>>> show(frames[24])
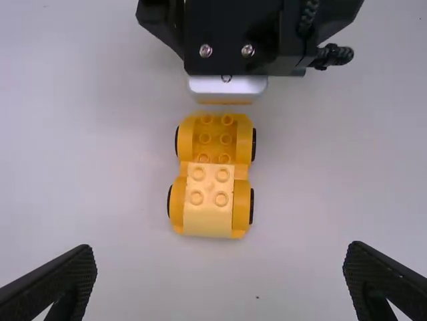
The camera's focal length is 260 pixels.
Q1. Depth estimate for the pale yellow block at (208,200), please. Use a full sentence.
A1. The camera is separated from the pale yellow block at (208,200) by 16.8 centimetres.

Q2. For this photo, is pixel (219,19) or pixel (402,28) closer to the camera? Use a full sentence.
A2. Between pixel (219,19) and pixel (402,28), the one closer to the camera is pixel (219,19).

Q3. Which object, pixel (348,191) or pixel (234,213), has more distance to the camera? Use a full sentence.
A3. Comparing pixel (234,213) and pixel (348,191), the more distant object is pixel (348,191).

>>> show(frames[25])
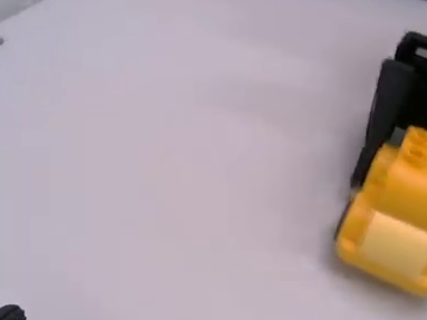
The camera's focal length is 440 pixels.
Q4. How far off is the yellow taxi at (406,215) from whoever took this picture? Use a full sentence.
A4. The yellow taxi at (406,215) sits 21.0 centimetres from the camera.

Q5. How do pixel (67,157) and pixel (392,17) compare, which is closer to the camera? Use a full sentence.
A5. Weighing pixel (67,157) against pixel (392,17) for camera distance, the nearer is pixel (67,157).

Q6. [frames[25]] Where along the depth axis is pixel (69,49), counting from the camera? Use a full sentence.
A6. Along the camera's viewing axis, pixel (69,49) is 39.0 centimetres out.

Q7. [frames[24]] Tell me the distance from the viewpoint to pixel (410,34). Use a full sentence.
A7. Relative to the camera, pixel (410,34) sits at a depth of 24.4 centimetres.

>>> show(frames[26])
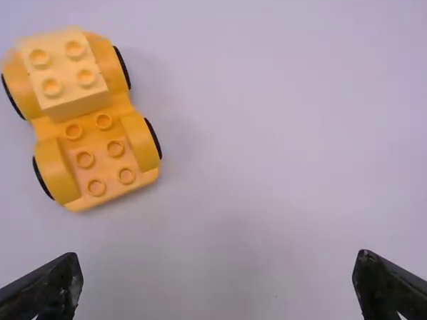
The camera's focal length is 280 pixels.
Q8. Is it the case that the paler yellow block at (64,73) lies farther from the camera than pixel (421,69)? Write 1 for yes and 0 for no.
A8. 0

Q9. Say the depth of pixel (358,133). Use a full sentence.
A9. From where the picture was taken, pixel (358,133) is about 21.7 centimetres away.

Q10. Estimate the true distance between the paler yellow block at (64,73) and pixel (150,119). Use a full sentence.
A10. Pixel (150,119) lies at a distance from the paler yellow block at (64,73) of about 5.8 centimetres.

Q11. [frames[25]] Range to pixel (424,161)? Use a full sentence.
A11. Pixel (424,161) lies at roughly 21.6 centimetres from the camera.

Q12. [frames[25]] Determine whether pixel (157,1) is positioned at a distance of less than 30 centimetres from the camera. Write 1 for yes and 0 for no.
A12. 0

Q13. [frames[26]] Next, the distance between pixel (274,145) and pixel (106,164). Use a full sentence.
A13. Pixel (274,145) and pixel (106,164) sit about 11.1 centimetres from each other.

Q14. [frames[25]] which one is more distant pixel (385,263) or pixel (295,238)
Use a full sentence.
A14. Between pixel (385,263) and pixel (295,238), the greater distance from the camera belongs to pixel (295,238).

